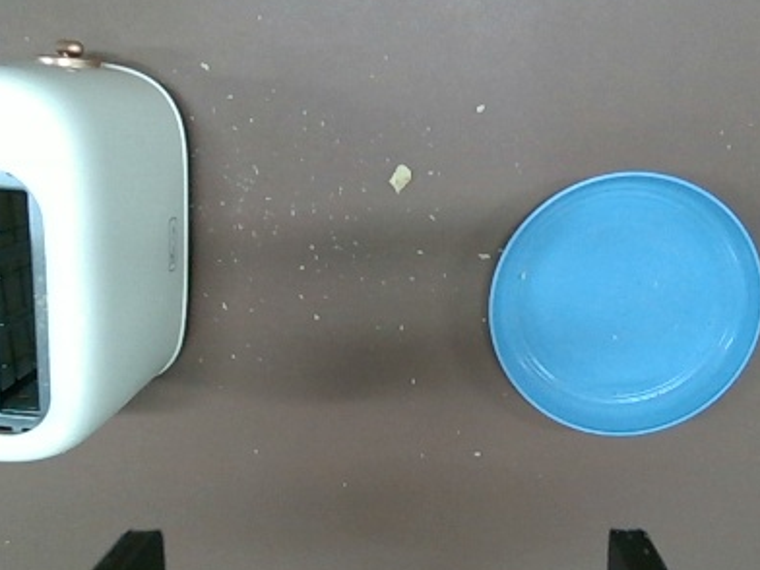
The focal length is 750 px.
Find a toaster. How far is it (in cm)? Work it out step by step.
Position in the image: (57, 158)
Opposite edges: (17, 64), (17, 460)
Size in pixels = 460 - 64 = 396 px
Real size ≈ 21.9 cm
Depth = focal length × real size / size in pixels = 750 × 21.9 / 396 = 41.5 cm
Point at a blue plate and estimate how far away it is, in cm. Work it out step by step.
Position in the image: (627, 287)
Opposite edges: (628, 173), (628, 433)
Size in pixels = 433 - 173 = 260 px
Real size ≈ 19.7 cm
Depth = focal length × real size / size in pixels = 750 × 19.7 / 260 = 56.8 cm
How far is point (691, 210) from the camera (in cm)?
53.2
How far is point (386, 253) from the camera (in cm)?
55.7
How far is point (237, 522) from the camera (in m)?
0.613
